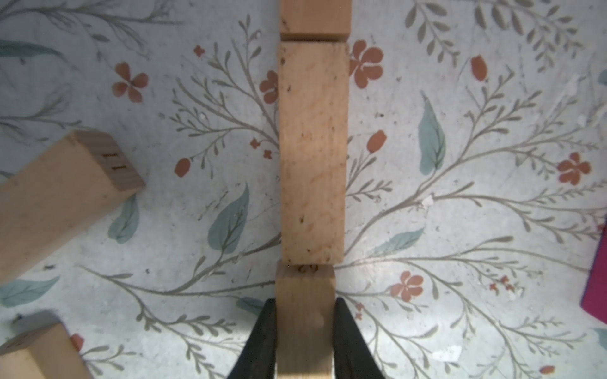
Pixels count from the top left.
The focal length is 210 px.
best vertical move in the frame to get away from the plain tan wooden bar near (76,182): down
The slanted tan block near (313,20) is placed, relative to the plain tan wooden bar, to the right in this shot.
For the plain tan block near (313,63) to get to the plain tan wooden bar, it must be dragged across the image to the left.
